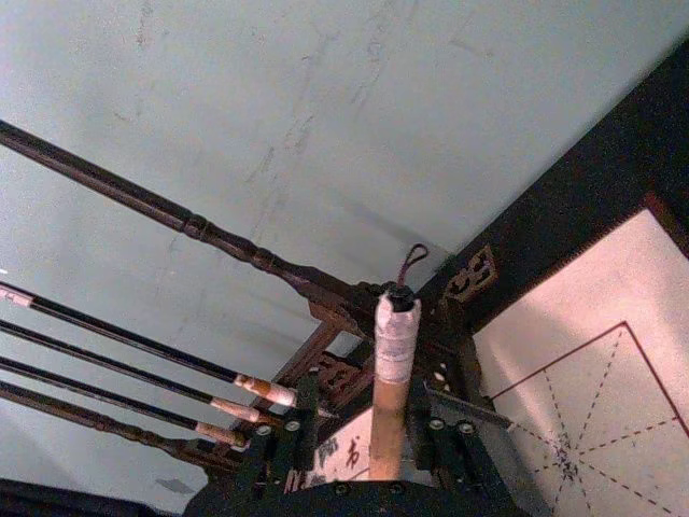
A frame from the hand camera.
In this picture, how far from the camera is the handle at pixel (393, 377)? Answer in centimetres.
Approximately 14.5 centimeters
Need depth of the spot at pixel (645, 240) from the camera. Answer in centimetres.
Approximately 21.5 centimeters
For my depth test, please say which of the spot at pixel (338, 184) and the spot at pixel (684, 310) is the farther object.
The spot at pixel (338, 184)
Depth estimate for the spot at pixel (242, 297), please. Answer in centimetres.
Approximately 43.6 centimeters
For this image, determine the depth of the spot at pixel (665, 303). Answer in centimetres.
Approximately 19.4 centimeters
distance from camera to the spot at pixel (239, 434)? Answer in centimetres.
Approximately 35.1 centimeters
